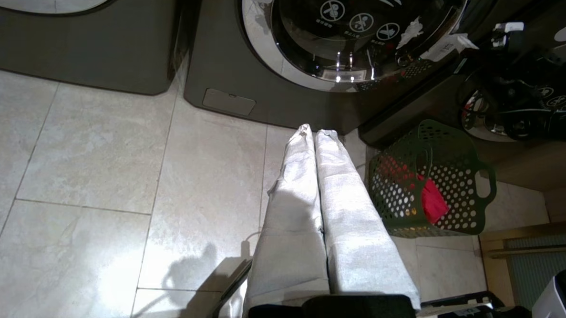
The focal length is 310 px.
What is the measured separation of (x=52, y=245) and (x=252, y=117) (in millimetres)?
674

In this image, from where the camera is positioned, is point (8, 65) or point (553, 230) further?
point (553, 230)

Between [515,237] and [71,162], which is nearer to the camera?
[71,162]

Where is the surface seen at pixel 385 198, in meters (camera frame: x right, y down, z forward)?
(0.365, 0.140, 1.106)

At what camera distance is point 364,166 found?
1.29 metres

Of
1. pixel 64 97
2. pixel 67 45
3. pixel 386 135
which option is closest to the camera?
pixel 67 45

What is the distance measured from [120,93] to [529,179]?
187.8 cm

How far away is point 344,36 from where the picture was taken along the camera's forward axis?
2.439ft

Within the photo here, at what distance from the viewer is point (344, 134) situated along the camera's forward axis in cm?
123.6

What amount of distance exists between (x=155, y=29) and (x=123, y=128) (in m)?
0.39

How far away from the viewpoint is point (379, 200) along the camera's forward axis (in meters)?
1.15

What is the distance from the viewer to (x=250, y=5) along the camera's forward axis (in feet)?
2.13

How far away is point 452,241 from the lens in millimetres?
1330

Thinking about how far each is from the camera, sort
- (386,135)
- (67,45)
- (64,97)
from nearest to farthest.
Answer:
1. (67,45)
2. (64,97)
3. (386,135)

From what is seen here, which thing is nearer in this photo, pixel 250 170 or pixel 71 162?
pixel 71 162

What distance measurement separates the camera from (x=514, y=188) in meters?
1.63

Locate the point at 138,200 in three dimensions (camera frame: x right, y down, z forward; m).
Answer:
(-0.432, 0.122, 0.934)

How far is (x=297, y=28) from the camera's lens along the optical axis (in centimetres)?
72.0

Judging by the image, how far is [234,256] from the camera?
3.209 ft

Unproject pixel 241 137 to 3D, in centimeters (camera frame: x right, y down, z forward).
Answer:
(-15.2, -8.0, 113.0)

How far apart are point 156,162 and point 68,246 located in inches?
12.77

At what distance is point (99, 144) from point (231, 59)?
0.49m

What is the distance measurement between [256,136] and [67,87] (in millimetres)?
617
